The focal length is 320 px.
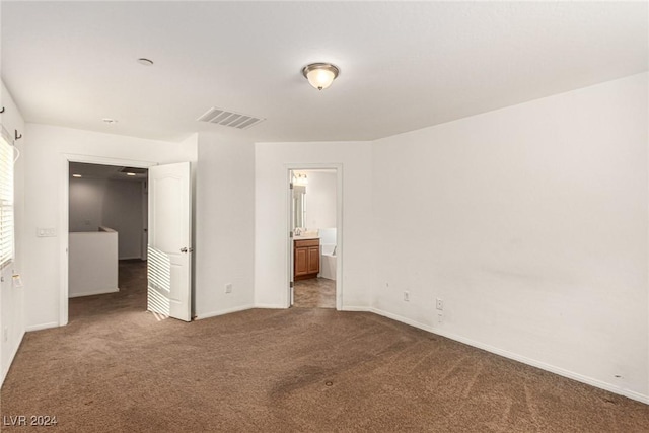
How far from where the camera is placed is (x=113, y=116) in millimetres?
3428

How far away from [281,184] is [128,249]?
709 centimetres

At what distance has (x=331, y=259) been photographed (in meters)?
6.77

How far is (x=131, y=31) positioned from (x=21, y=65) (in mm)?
1108

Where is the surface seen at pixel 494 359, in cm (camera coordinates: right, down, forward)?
(163, 137, 306)

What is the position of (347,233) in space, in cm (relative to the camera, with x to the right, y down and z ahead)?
(33, 25, 458)

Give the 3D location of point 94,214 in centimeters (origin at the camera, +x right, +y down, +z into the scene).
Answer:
(-650, -6, 905)

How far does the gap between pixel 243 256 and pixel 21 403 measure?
2.63m

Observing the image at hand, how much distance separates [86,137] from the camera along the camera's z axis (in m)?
4.04

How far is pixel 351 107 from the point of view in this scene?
3.14m

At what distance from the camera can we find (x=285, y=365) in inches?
114

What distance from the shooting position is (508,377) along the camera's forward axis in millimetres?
2717

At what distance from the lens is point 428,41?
1932 millimetres

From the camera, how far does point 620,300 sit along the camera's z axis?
248 cm

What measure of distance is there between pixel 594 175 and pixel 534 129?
0.63m

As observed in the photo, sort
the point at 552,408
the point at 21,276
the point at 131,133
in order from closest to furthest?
the point at 552,408 → the point at 21,276 → the point at 131,133

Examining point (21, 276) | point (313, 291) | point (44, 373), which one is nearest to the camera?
point (44, 373)

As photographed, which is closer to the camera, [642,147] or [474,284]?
[642,147]

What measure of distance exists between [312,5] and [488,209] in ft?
8.57

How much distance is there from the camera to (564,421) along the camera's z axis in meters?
2.16

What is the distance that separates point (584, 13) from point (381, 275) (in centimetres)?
339

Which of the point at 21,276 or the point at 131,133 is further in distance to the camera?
the point at 131,133
